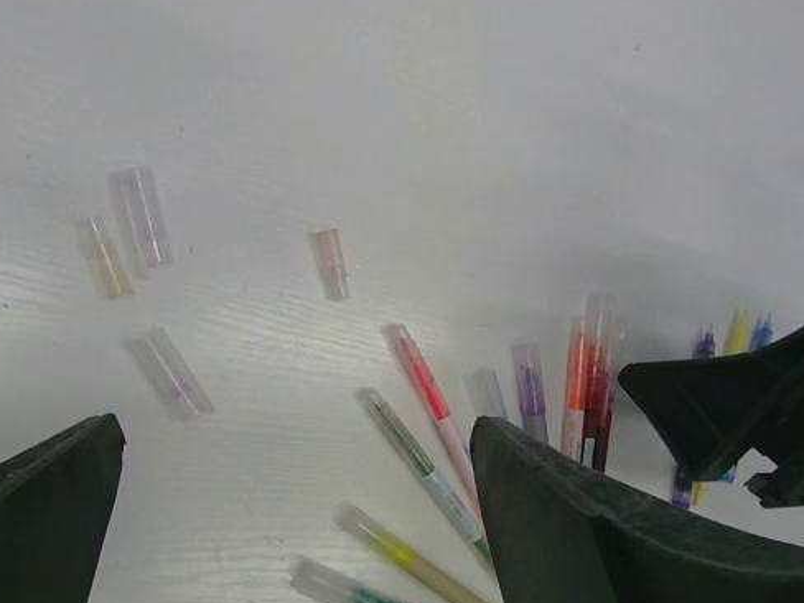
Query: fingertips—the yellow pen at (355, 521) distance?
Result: 0.174 meters
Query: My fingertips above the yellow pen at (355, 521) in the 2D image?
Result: yes
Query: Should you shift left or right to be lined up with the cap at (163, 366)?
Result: left
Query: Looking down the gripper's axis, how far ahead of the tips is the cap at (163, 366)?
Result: 0.087 meters
